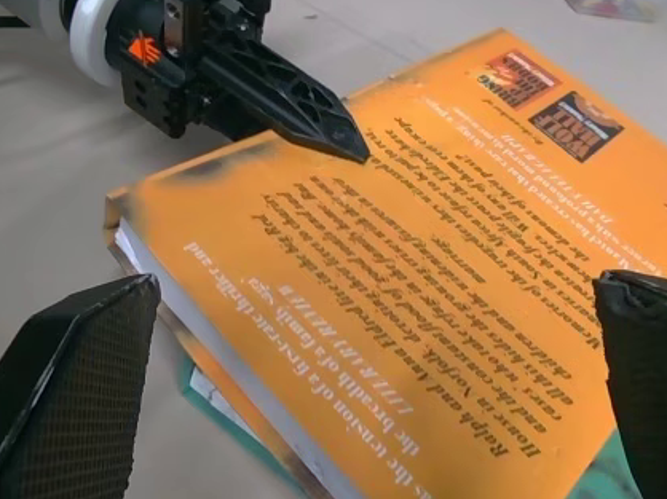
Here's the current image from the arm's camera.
Is it the spot at (69, 345) or the spot at (308, 364) that's farther from the camera?
The spot at (308, 364).
whether the spot at (166, 230) is farther from the viewer than the spot at (461, 201)
Reply YES or NO.
NO.
Between the spot at (634, 252) and the spot at (238, 310), which is nearer the lens?
The spot at (238, 310).
Distance of the spot at (533, 378) from the lens (centimetres)?
Around 19.8 cm.
